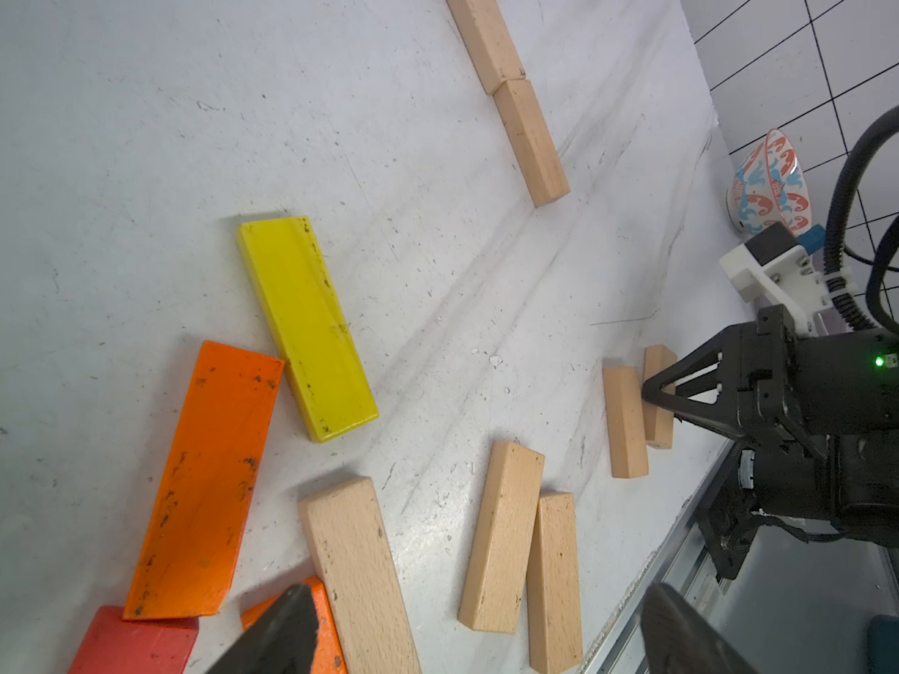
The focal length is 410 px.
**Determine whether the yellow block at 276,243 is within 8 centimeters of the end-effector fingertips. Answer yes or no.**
no

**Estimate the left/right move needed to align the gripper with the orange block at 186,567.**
10 centimeters left

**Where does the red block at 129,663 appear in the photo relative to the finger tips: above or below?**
below

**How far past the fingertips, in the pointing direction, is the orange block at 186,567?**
3 centimeters

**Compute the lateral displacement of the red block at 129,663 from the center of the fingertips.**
11 centimeters left

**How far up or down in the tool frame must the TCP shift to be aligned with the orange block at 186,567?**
3 centimeters down

